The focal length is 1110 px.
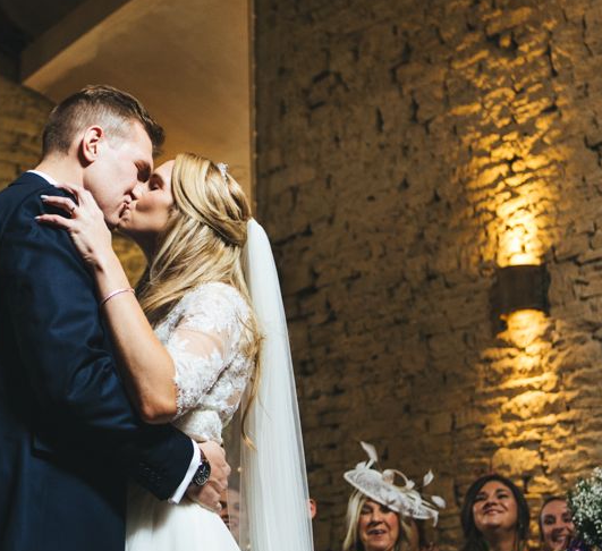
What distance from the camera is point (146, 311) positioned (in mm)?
2498

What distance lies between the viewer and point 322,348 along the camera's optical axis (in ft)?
23.9

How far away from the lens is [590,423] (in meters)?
5.67

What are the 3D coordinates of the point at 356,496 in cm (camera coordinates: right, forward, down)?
(26, 517, 103)

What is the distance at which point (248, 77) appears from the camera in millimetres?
8710

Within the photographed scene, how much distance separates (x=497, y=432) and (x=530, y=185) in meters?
1.39

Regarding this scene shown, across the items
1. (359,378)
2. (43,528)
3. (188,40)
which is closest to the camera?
(43,528)

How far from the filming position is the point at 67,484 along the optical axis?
6.62 feet

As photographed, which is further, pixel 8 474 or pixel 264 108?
pixel 264 108

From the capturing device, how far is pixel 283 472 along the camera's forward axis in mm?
2639

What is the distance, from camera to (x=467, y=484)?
6216 millimetres

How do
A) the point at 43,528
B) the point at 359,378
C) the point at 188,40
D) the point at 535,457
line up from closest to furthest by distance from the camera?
the point at 43,528 < the point at 535,457 < the point at 359,378 < the point at 188,40

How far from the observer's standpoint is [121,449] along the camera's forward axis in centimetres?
205

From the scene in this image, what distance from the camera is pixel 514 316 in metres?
6.12

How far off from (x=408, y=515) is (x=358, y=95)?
3.21 meters

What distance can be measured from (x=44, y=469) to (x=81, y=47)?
836 cm

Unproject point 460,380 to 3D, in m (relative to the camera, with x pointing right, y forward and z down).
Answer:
(0.92, 6.38, 0.60)

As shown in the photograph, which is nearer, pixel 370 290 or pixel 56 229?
pixel 56 229

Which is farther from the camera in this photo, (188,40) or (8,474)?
(188,40)

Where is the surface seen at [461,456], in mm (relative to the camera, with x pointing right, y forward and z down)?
(910, 6256, 1023)

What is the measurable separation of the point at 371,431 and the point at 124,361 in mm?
4862

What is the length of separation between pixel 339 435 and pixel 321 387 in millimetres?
375

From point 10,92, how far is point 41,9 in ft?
2.93
